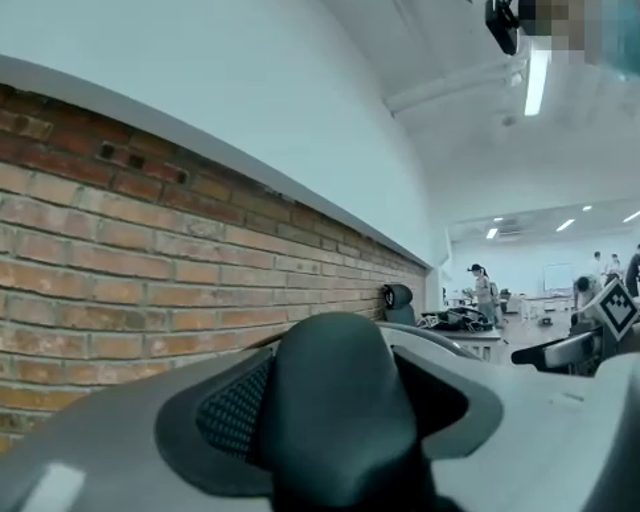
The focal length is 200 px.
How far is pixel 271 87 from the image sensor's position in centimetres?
50.2

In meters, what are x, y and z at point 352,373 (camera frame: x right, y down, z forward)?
(0.015, 0.058, 0.089)

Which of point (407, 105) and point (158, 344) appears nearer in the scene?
point (158, 344)

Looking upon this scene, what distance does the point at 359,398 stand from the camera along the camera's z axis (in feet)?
0.26

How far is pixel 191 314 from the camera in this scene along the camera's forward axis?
43.7cm

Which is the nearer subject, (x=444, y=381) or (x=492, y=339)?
(x=444, y=381)

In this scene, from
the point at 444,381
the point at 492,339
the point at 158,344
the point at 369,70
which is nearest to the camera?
the point at 444,381

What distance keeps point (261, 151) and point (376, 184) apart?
784 mm

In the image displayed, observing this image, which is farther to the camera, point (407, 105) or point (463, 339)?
point (407, 105)

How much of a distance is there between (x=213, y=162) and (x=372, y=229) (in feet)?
2.58

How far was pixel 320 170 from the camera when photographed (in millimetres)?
668

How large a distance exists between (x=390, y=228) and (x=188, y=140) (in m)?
1.11

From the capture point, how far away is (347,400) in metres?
0.08

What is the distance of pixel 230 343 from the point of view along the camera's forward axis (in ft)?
1.67

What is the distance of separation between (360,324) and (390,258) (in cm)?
154.0

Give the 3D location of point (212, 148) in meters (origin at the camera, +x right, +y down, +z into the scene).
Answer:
(-0.263, -0.256, 0.415)

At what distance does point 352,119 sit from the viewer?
0.92m

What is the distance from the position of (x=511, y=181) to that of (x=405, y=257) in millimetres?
2107

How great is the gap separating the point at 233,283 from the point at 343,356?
0.51 m

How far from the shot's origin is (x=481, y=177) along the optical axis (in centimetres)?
230.0

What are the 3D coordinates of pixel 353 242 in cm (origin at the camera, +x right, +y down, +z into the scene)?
(18.7, -7.3, 108.9)

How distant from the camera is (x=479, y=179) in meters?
2.33

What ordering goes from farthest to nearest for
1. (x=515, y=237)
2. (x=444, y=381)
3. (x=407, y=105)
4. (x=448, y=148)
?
1. (x=515, y=237)
2. (x=448, y=148)
3. (x=407, y=105)
4. (x=444, y=381)
